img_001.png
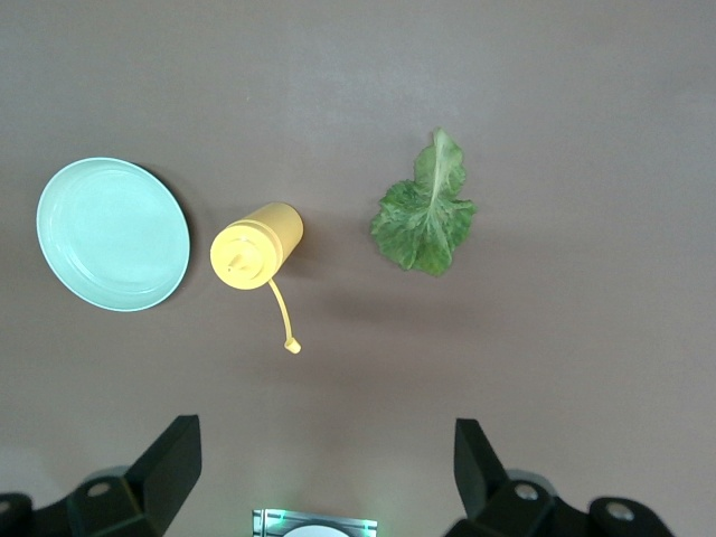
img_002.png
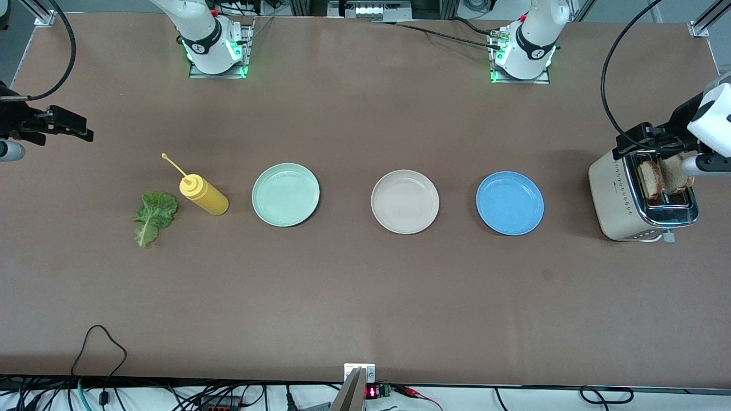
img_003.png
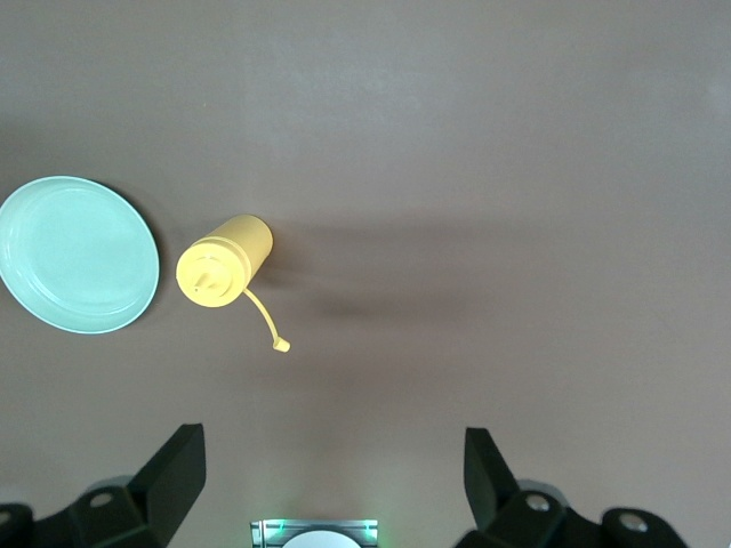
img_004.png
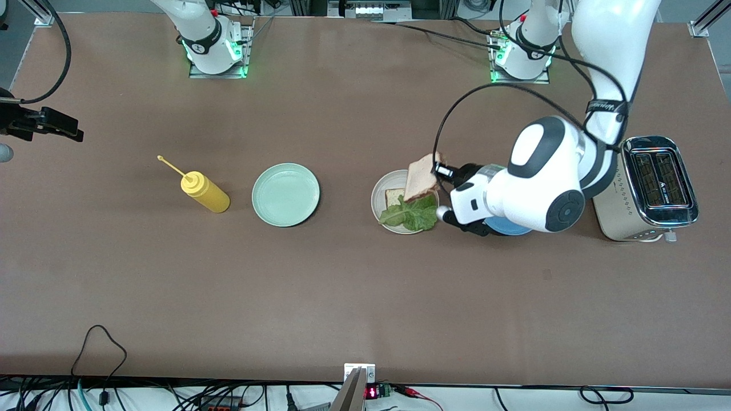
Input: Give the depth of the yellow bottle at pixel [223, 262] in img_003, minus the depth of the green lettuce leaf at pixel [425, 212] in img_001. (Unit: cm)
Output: -13.2 cm.
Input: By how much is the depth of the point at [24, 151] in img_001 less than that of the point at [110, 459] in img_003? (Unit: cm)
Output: 10.1 cm.
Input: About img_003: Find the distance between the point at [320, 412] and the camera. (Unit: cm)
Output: 63.1 cm.
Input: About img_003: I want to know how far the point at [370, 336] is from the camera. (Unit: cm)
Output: 59.8 cm.
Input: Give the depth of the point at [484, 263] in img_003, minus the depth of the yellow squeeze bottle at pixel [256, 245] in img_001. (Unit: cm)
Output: 17.9 cm.
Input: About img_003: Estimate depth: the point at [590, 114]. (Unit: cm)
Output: 52.0 cm.
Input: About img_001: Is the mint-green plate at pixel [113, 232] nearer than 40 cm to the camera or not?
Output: No.
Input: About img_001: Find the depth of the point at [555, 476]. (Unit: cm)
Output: 63.4 cm.
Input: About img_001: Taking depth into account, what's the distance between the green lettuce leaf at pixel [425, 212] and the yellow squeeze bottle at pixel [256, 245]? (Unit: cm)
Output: 22.3 cm.
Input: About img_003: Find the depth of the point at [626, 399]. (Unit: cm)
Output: 63.1 cm.
